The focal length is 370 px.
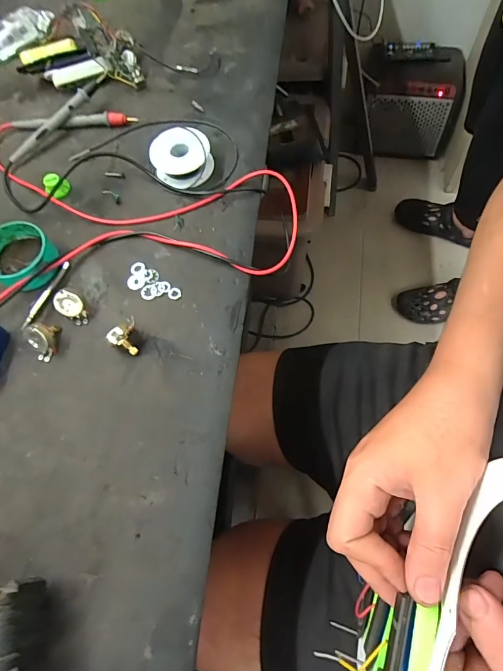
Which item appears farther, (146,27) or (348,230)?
(348,230)

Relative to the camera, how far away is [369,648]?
0.835 feet

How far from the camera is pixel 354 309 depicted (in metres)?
1.229

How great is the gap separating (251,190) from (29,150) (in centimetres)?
25.0

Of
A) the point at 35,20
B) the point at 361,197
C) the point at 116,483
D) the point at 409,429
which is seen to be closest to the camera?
the point at 409,429

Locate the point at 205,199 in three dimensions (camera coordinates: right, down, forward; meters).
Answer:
(-0.045, -0.139, 0.402)

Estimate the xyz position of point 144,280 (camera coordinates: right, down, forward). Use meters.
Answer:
(-0.100, -0.051, 0.372)

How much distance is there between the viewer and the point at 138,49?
47.4cm

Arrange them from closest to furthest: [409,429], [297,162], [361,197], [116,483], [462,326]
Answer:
1. [409,429]
2. [462,326]
3. [116,483]
4. [297,162]
5. [361,197]

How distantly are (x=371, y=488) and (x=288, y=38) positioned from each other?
3.965 ft

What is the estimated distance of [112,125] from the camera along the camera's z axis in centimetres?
45.7

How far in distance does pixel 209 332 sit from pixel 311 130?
76.5 centimetres

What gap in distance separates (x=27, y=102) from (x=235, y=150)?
0.266m

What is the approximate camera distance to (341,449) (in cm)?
43.8

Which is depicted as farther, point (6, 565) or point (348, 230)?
point (348, 230)

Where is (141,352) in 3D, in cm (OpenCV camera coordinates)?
(-9.7, 1.6, 34.3)

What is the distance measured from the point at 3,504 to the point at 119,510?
0.094 metres

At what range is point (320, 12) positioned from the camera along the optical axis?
41.89 inches

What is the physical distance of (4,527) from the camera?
0.296 meters

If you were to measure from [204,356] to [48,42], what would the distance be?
42.0cm

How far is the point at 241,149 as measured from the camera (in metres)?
0.432

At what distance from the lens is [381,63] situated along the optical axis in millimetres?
1200

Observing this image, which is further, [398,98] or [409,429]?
[398,98]
